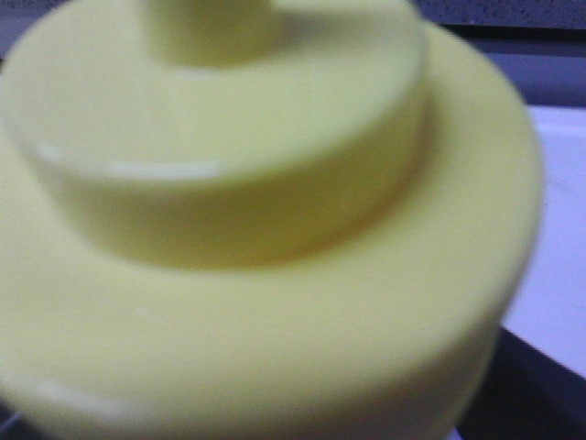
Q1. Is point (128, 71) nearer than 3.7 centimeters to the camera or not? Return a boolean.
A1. false

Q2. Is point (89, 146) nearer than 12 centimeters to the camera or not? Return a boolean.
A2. true

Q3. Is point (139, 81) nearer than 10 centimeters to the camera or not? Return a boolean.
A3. true

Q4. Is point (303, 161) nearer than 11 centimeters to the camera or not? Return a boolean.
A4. true

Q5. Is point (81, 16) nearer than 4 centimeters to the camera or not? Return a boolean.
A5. false

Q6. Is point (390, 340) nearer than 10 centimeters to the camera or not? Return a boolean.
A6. true

